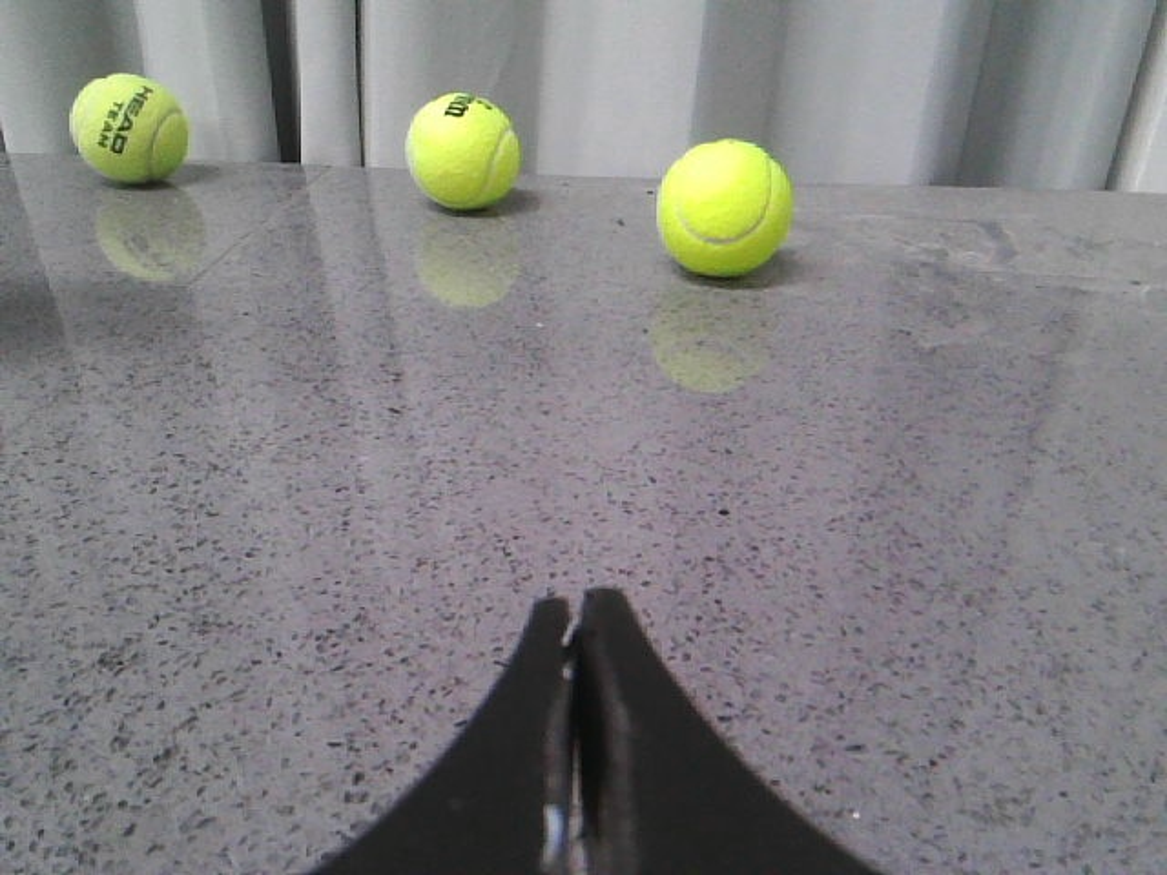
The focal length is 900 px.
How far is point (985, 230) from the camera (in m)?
0.544
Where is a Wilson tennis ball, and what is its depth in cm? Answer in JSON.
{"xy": [726, 195], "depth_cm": 42.2}
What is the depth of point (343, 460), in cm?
29.1
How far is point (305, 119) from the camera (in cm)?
63.2
